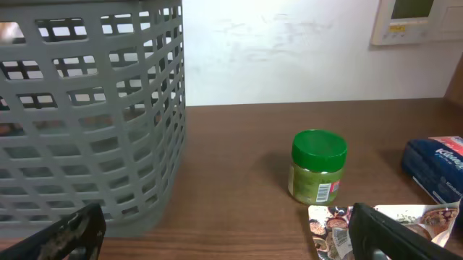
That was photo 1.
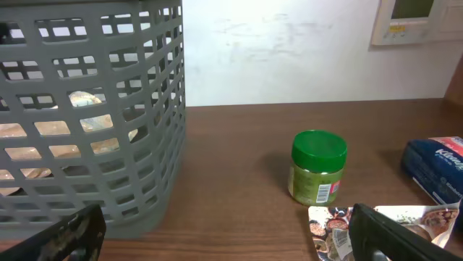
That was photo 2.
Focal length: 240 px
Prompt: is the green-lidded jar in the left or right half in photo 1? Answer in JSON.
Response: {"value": "right"}

